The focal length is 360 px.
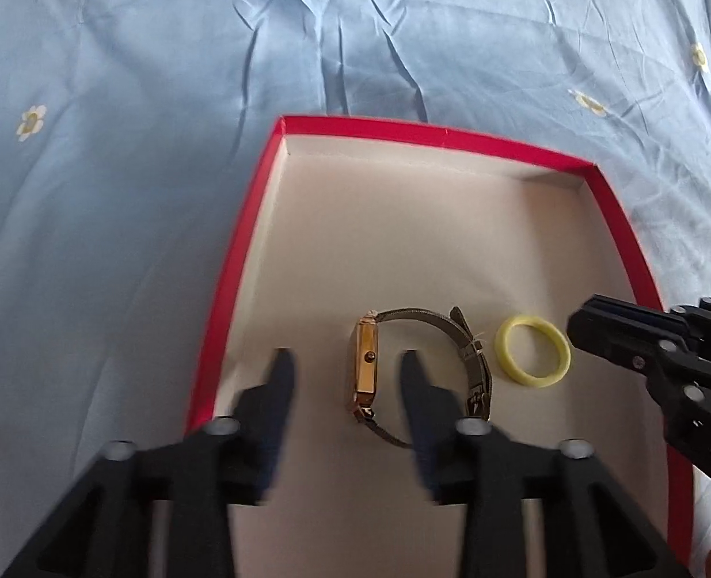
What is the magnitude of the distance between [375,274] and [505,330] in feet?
0.216

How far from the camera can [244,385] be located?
5.27 inches

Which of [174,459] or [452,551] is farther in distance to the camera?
[452,551]

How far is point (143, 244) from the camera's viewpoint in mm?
171

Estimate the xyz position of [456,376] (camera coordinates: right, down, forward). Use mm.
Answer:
(42, 37, 142)

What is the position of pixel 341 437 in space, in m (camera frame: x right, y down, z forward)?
(-0.005, 0.057, 0.127)

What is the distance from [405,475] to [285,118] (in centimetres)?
18.7

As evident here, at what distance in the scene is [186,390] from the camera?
0.130 meters

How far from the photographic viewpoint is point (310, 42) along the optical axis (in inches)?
10.44

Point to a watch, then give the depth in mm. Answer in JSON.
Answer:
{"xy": [366, 375], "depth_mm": 120}

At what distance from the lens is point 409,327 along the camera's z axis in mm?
152

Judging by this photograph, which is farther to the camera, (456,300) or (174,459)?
(456,300)

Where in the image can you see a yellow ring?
(536, 358)

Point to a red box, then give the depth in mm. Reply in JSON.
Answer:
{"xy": [622, 231], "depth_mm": 168}

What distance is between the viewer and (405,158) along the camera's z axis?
0.653ft

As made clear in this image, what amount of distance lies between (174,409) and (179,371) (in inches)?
0.65

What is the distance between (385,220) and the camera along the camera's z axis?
181mm

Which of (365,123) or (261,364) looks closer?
(261,364)

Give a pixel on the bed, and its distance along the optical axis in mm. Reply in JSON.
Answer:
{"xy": [133, 122], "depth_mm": 235}

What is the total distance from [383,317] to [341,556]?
9.8 centimetres

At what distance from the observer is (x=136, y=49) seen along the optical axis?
0.763 feet
